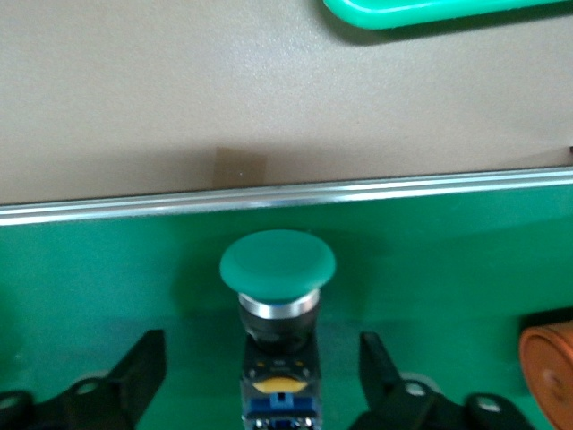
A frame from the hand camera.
Operator: Judge whether the spot at 430,105 lies more than 40 centimeters away from the camera.
Robot: no
Operator: distance from the green-capped button at 277,268 to the spot at 15,55?
Robot: 18.2 centimeters
Operator: which one closer to camera, the green-capped button at 277,268 or the spot at 192,309?
Robot: the green-capped button at 277,268
Operator: Looking at this photo, is the spot at 300,377 or the spot at 265,40 farther from where the picture was taken?
Robot: the spot at 265,40
